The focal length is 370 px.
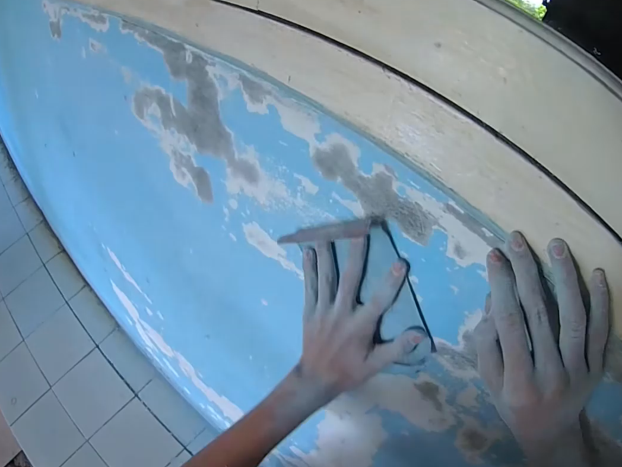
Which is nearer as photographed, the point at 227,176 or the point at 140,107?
the point at 227,176

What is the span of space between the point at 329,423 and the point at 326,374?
0.248m

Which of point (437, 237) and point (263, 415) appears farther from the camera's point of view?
point (263, 415)

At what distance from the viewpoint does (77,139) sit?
2.093 feet

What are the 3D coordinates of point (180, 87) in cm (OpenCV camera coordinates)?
(-13.2, -15.0, 33.3)

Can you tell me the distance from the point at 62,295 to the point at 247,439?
1689mm

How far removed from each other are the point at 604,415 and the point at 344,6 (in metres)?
0.347

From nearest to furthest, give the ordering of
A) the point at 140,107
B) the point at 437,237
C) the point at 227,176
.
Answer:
the point at 437,237, the point at 227,176, the point at 140,107

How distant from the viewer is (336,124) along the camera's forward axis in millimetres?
245

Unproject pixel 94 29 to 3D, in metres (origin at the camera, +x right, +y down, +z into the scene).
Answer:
(-0.301, -0.296, 0.388)

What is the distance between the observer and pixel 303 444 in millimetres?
663

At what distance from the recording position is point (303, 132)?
265mm

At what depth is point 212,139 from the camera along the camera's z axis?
1.122 ft

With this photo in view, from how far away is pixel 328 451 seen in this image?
592 millimetres

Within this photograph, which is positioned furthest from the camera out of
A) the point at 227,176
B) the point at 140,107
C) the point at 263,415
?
the point at 140,107

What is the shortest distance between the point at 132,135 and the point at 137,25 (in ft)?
0.542

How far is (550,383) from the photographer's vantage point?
0.166m

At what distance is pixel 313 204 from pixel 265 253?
10.6 cm

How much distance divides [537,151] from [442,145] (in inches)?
2.28

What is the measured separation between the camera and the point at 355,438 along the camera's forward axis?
1.601 ft

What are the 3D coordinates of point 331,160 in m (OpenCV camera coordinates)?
(0.015, -0.053, 0.261)

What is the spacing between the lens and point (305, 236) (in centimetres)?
30.2
